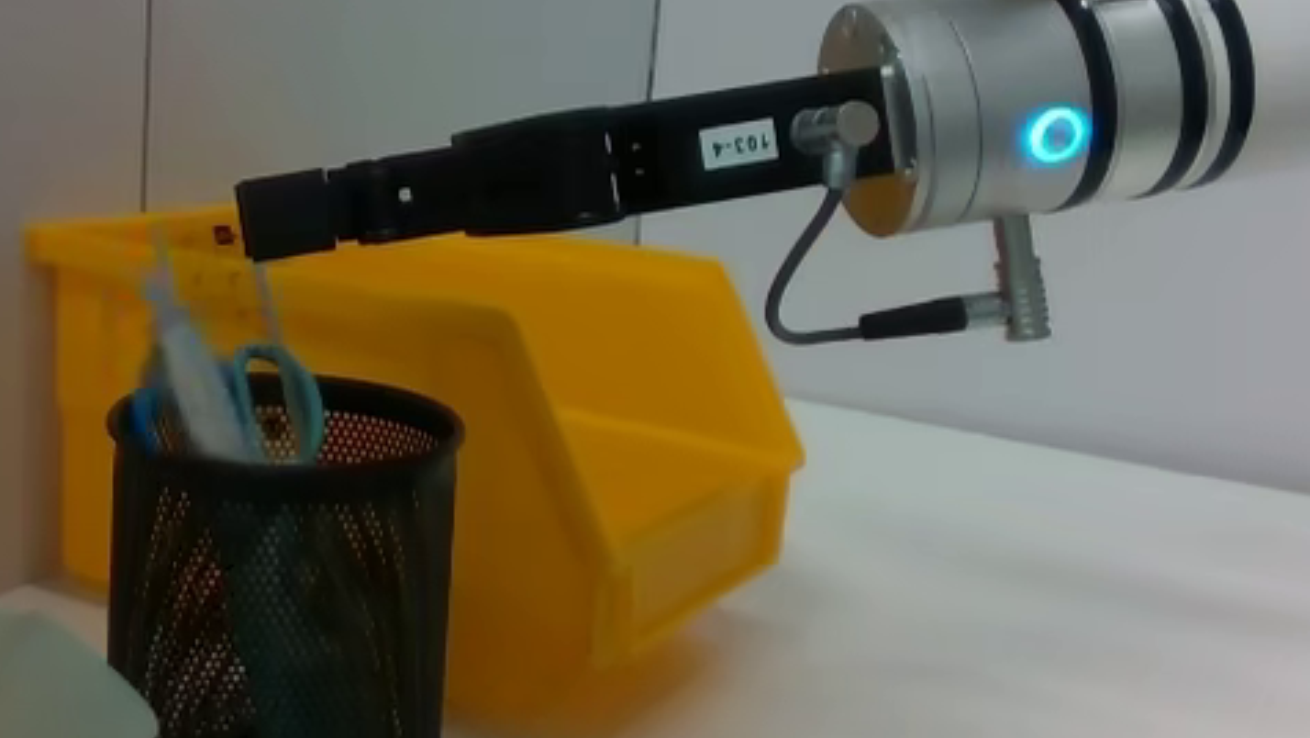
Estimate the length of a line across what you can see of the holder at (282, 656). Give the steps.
Actual size ≈ 7.7 cm
Edges: (108, 647), (447, 647)
Size in the image = 447 − 108 = 339 px
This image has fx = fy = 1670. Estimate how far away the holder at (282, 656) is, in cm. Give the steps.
Depth = focal length × actual size ÷ size in the image = 1670 × 7.7 ÷ 339 = 37.9 cm
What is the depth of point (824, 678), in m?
0.53
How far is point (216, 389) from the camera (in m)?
0.39
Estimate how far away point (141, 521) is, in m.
0.37
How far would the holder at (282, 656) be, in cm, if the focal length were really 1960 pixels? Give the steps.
Depth = focal length × actual size ÷ size in the image = 1960 × 7.7 ÷ 339 = 44.5 cm
